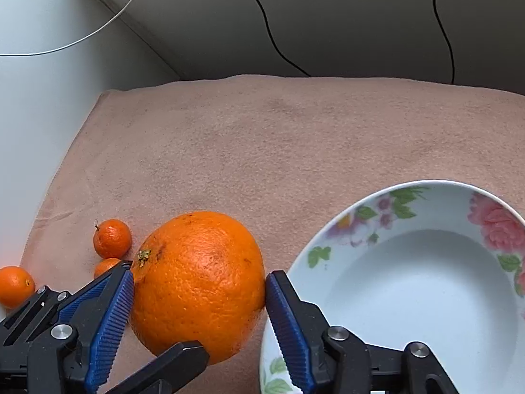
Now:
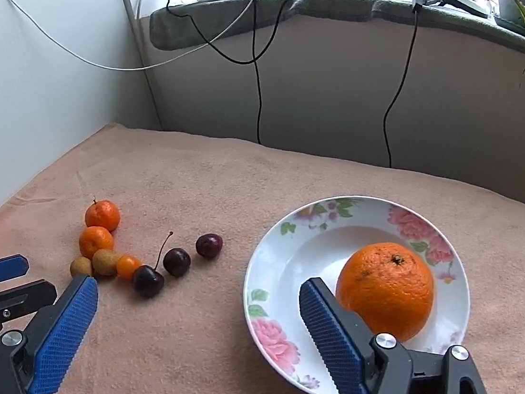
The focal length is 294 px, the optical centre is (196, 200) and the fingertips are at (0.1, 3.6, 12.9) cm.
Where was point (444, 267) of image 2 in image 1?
out of view
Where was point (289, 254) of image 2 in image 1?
[323, 291]
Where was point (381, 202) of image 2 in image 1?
[459, 188]
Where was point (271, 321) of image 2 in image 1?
out of view
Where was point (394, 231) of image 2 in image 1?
[476, 236]
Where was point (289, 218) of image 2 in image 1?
[321, 237]
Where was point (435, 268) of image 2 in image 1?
[522, 301]
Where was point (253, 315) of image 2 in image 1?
out of view
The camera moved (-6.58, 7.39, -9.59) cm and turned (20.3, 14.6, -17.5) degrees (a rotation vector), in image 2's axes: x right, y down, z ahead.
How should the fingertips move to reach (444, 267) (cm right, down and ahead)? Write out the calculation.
Same point in image 1: out of view, so can't triangulate
Depth by eye ≈ 16.7 cm
Right of the camera ≈ 19.8 cm
Down from the camera ≈ 5.3 cm
Offset = (right, down, depth) - fingertips = (19.8, 5.3, 16.7) - (0.1, 3.6, 12.9) = (19.7, 1.7, 3.8) cm
If I closed now, would that point be between the fingertips? no
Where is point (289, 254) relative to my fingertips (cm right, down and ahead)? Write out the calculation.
Same point in image 1: (323, 291)
Lens distortion: large, but it mostly cancels out here
Corrected for the turn = (323, 291) rotated by (-20.3, -14.6, 17.5) degrees = (205, 443)
Shift in y = 443 - 254 = 189 px
Pixels from centre = 443 - 200 = 243 px
Depth = (focal length · move down - pixels from centre · move ahead) / shift = (294 · 7.39 - 243 · (-9.59)) / 189 = (2172.66 - (-2330.37)) / 189 = 4503.03 / 189 = 23.8 cm
Right of the camera ≈ 7.9 cm
Down from the camera ≈ 4.5 cm
Offset = (right, down, depth) - fingertips = (7.9, 4.5, 23.8) - (0.1, 3.6, 12.9) = (7.8, 0.9, 10.9) cm
If I closed now, would that point be between the fingertips? no
